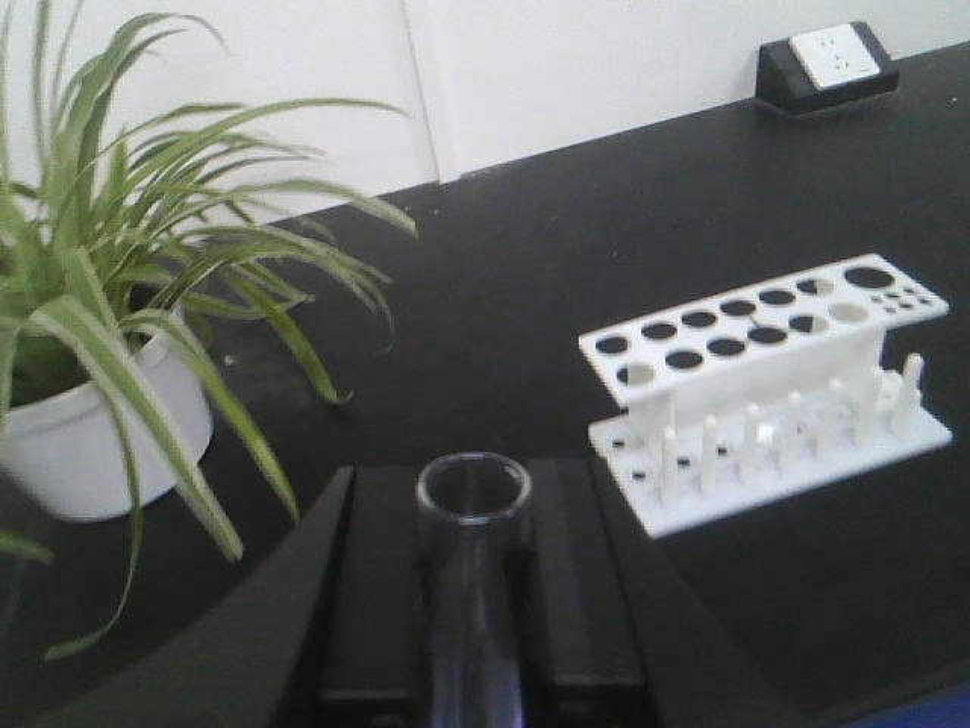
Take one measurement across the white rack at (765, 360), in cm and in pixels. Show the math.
Physical size ~ 13.5 cm
Opposite edges: (743, 287), (804, 489)
Apparent size = sqrt((804 - 743)**2 + (489 - 287)**2) = 211 px
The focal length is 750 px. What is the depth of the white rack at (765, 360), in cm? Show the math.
Distance = focal length * physical size / apparent size = 750 * 13.5 / 211 = 48.0 cm
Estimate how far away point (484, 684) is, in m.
0.09
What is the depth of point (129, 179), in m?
0.49
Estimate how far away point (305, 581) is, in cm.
8.3
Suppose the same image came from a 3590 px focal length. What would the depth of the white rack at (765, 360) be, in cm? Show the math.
Distance = focal length * physical size / apparent size = 3590 * 13.5 / 211 = 229.7 cm
